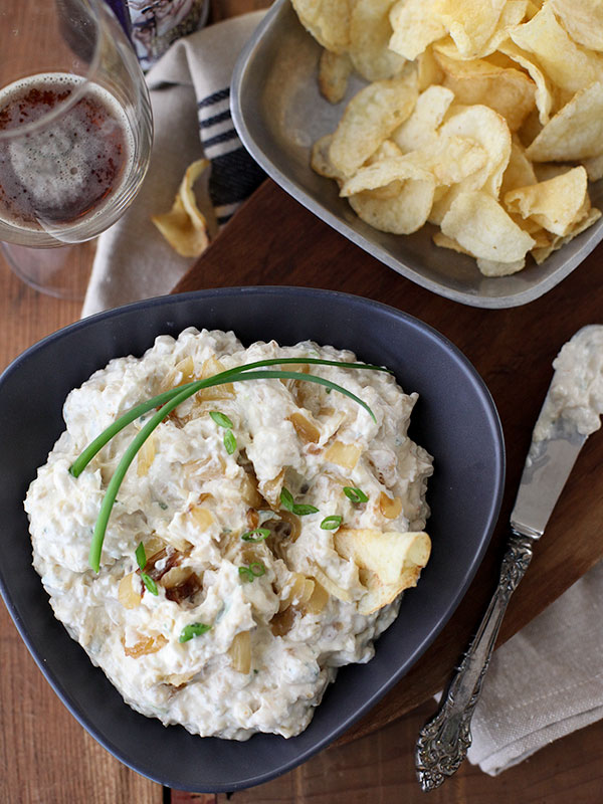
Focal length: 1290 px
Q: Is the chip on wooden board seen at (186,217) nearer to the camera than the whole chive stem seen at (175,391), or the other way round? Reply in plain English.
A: For the whole chive stem seen at (175,391) versus the chip on wooden board seen at (186,217), closer to the camera is the whole chive stem.
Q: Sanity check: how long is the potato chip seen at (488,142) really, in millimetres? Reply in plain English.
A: Lengthwise, the potato chip seen at (488,142) comes in at around 50 mm.
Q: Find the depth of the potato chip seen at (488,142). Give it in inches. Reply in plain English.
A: The potato chip seen at (488,142) has a depth from the camera of 19.8 in.
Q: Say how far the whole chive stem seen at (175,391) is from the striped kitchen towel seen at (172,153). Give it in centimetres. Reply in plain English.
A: Measured point to point, the whole chive stem seen at (175,391) and the striped kitchen towel seen at (172,153) are 17.8 cm apart.
